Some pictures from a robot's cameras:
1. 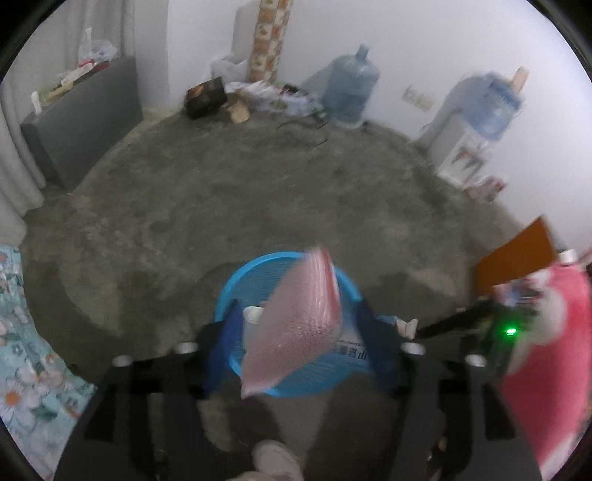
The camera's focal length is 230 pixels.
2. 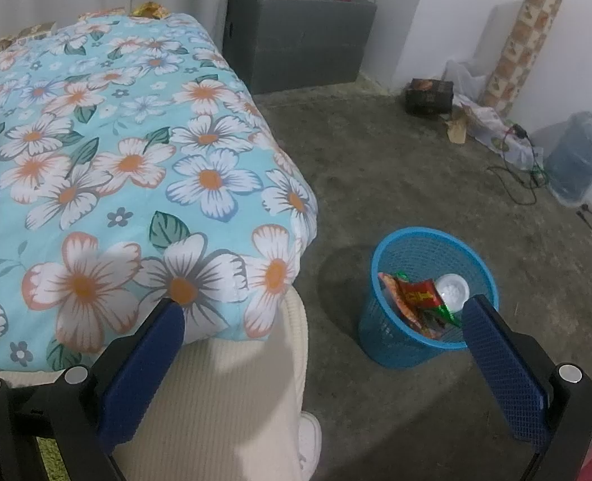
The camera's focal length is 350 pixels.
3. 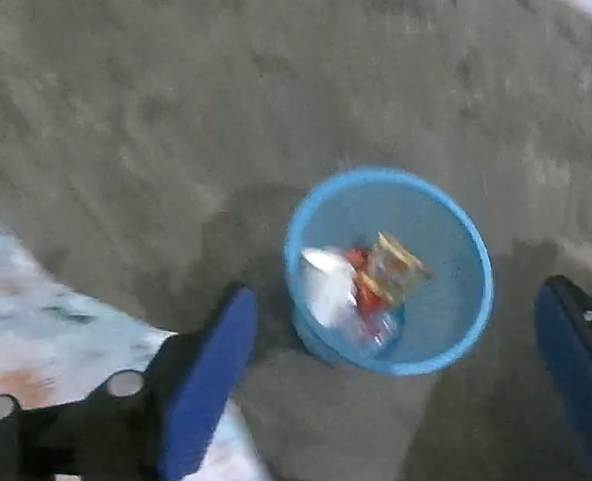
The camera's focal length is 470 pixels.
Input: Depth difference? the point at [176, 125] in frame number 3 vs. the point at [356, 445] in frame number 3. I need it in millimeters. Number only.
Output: 137
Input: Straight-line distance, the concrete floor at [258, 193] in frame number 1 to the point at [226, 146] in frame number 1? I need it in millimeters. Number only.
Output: 296
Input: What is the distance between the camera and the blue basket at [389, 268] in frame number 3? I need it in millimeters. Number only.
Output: 640
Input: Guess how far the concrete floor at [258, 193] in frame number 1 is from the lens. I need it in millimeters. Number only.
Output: 741
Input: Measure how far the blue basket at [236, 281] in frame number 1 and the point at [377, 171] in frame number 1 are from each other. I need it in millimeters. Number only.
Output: 820
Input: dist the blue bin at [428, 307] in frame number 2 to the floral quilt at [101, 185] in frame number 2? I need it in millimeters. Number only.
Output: 499
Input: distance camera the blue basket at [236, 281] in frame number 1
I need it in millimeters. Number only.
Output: 392
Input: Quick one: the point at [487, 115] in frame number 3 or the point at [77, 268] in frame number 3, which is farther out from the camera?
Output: point at [487, 115] in frame number 3
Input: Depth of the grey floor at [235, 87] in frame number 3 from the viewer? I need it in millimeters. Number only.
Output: 854
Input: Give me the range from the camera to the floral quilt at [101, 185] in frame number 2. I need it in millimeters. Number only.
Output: 204
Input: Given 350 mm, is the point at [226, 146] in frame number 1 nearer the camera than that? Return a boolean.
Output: false
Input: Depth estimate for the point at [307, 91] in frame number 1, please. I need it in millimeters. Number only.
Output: 1107
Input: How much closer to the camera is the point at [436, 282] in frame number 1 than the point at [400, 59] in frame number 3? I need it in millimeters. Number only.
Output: 245
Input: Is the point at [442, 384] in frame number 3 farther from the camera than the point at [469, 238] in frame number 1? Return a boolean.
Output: false
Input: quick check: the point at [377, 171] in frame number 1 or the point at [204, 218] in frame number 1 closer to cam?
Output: point at [204, 218] in frame number 1
